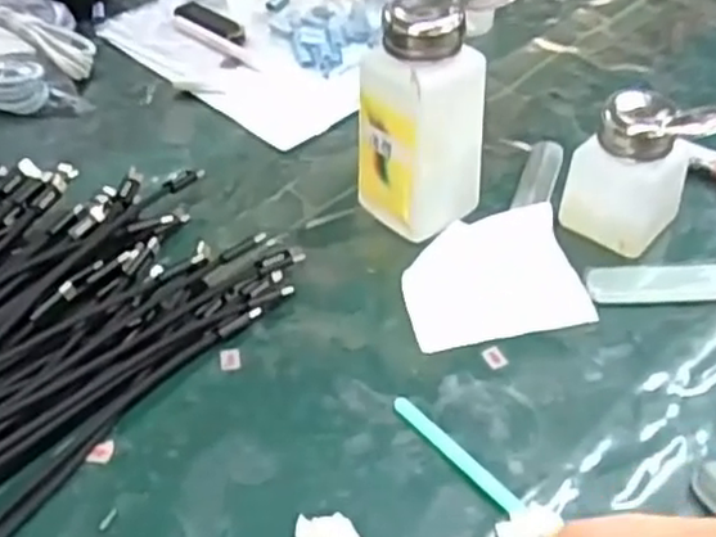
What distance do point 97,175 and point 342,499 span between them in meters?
0.259

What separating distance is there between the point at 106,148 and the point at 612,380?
1.115ft

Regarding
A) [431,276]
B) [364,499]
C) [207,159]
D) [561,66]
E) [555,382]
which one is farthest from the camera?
[561,66]

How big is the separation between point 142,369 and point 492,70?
341 millimetres

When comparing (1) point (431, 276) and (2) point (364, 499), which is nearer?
(2) point (364, 499)

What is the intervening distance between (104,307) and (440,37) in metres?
0.210

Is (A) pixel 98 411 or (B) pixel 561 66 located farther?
(B) pixel 561 66

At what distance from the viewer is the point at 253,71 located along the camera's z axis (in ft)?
2.063

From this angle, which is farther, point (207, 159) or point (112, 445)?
point (207, 159)

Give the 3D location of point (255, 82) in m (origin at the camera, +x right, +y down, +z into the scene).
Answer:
(-0.071, -0.129, 0.618)

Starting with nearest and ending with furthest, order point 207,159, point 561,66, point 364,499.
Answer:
point 364,499 < point 207,159 < point 561,66

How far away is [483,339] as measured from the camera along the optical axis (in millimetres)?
437

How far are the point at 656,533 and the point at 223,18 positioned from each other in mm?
568

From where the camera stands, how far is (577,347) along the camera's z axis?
1.416 feet

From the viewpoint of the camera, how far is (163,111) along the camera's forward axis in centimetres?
60.0

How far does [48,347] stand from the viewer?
1.367 feet

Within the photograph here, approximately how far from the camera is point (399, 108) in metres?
0.440

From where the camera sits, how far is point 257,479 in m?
0.381

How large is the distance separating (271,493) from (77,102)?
0.342 metres

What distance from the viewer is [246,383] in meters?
0.424

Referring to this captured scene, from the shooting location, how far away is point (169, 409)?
1.363ft

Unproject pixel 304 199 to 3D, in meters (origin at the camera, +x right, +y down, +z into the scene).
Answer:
(-0.031, -0.040, 0.521)

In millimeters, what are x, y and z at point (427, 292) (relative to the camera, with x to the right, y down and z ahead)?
(36, 12, 458)
